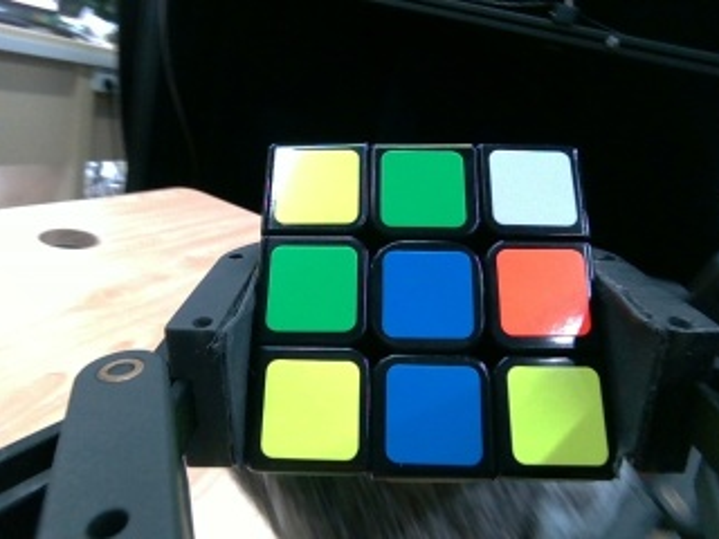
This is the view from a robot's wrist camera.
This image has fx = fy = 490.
What's the distance from my viewpoint to the puzzle cube @ (428, 306)?
Approximately 0.088 m.
How far does the spot at (99, 84) lie from the point of view of this shot?
The spot at (99, 84) sits about 1.715 m away.
camera to the spot at (551, 167) distance pls
About 0.093 m from the camera.
Work out whether the spot at (688, 434) or the spot at (246, 266) is the more distant one.
My answer is the spot at (246, 266).
please estimate depth for the spot at (237, 178)
About 1.492 m from the camera.
Can you tell how far the spot at (201, 46) is from the camera?
About 1.387 m from the camera.
Guess how far the spot at (488, 28) is from the lens.
1.099 m.
